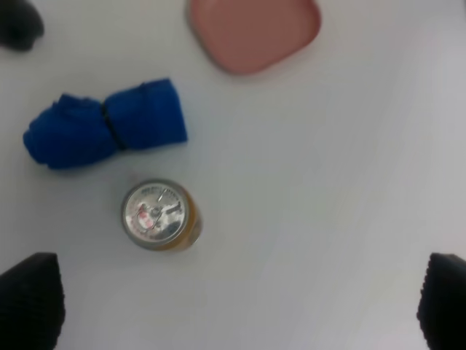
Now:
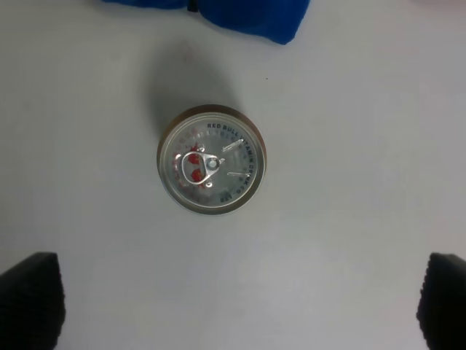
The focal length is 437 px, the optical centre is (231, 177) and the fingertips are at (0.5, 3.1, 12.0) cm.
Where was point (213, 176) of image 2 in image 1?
[159, 219]
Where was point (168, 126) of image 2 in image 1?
[122, 205]
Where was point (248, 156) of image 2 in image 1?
[174, 197]
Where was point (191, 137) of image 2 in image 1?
[136, 202]
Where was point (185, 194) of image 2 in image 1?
[146, 237]
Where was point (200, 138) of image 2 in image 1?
[141, 200]
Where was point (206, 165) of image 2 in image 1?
[152, 215]
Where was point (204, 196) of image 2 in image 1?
[159, 234]
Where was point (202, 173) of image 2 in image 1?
[151, 221]
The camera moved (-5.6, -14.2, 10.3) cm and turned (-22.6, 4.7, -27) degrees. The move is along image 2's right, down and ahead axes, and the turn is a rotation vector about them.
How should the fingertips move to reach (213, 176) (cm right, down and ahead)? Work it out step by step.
Match in image 1: (159, 219)
Lens distortion: small
Without the rotation = (159, 219) rotated by (22.6, -4.7, 27) degrees = (147, -2)
Parallax in y = -2 - 176 = -178 px
Pixels from centre = -2 - 177 = -179 px
Depth = (focal length × move down - pixels from centre × move ahead) / parallax = (437 × (-14.2) - (-179) × 10.3) / (-178) = (-6205.4 - (-1843.7)) / (-178) = -4361.7 / (-178) = 24.5 cm
Right of the camera = (x - centre x) × depth / focal length = (213 - 231) × 24.5 / 437 = -1.0 cm
Down from the camera = (y - centre y) × depth / focal length = (176 - 177) × 24.5 / 437 = -0.1 cm
Offset = (right, down, depth) - fingertips = (-1.0, -0.1, 24.5) - (0.5, 3.1, 12.0) = (-1.5, -3.2, 12.5) cm
If I closed now, would that point be between the fingertips? no
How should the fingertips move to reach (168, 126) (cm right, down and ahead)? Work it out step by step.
Match in image 1: (122, 205)
Lens distortion: small
Without the rotation = (122, 205) rotated by (22.6, -4.7, 27) degrees = (116, -37)
Parallax in y = -37 - 126 = -163 px
Pixels from centre = -37 - 177 = -214 px
Depth = (focal length × move down - pixels from centre × move ahead) / parallax = (437 × (-14.2) - (-214) × 10.3) / (-163) = (-6205.4 - (-2204.2)) / (-163) = -4001.2 / (-163) = 24.5 cm
Right of the camera = (x - centre x) × depth / focal length = (168 - 231) × 24.5 / 437 = -3.5 cm
Down from the camera = (y - centre y) × depth / focal length = (126 - 177) × 24.5 / 437 = -2.9 cm
Offset = (right, down, depth) - fingertips = (-3.5, -2.9, 24.5) - (0.5, 3.1, 12.0) = (-4.0, -6.0, 12.5) cm
If I closed now, would that point be between the fingertips? no
